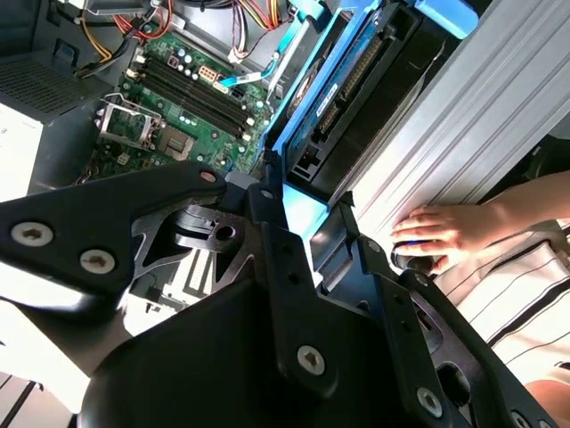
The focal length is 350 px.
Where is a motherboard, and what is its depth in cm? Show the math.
Position in the image: (171, 111)
Opposite edges: (101, 109), (265, 99)
Size in pixels = √((265 - 101)² + (109 - 99)²) = 164 px
Physical size ≈ 19.4 cm
Depth = focal length · physical size / size in pixels = 350 · 19.4 / 164 = 41.4 cm
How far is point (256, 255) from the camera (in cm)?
8.9
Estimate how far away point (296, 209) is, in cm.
15.3
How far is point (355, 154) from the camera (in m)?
0.144
